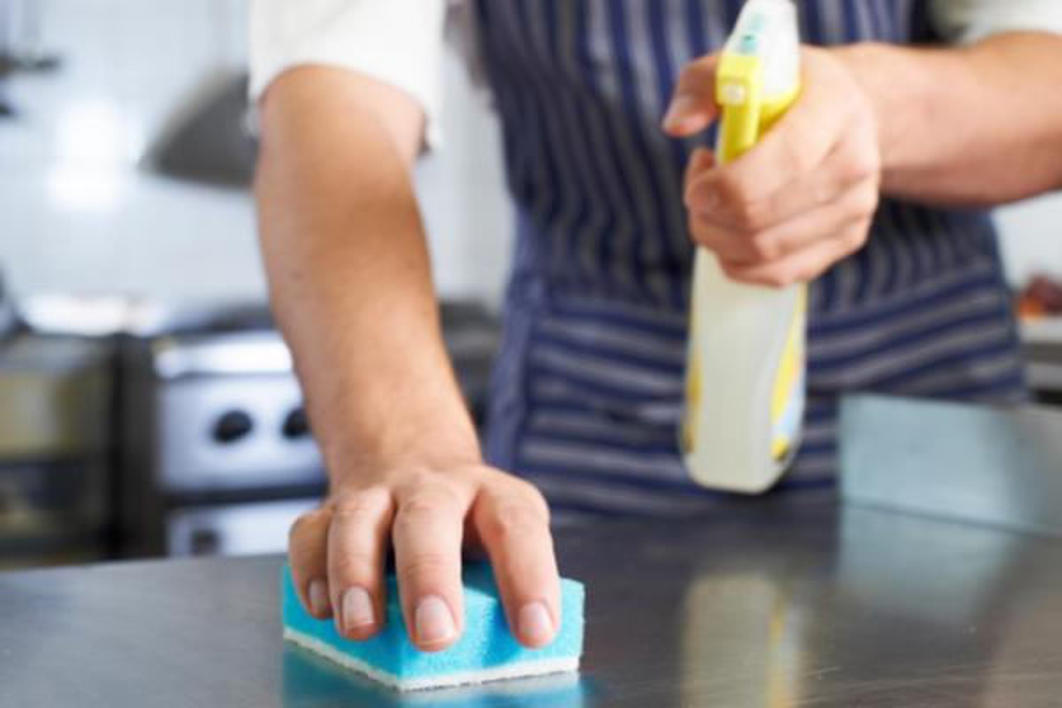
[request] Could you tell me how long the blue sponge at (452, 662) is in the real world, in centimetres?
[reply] About 10.5 centimetres
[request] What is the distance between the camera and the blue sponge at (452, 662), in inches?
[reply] About 34.8 inches
